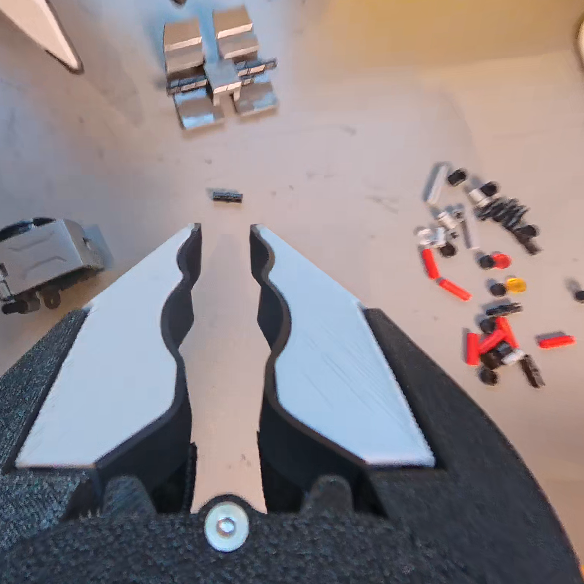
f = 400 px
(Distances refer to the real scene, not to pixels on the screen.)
As the crow flies, the spot at pixel (x=378, y=163) to the spot at pixel (x=239, y=365) is 13.5 cm.
Of the spot at pixel (x=332, y=411) and the spot at pixel (x=378, y=163), the lower depth value goes to the spot at pixel (x=332, y=411).
The spot at pixel (x=524, y=276) and the spot at pixel (x=137, y=284) differ in depth, and the closer of them is the spot at pixel (x=137, y=284).
When the spot at pixel (x=239, y=365) and the spot at pixel (x=409, y=427) are compared by distance to the camera, the closer is the spot at pixel (x=409, y=427).
The spot at pixel (x=297, y=450) has a depth from the camera of 7.4 cm.
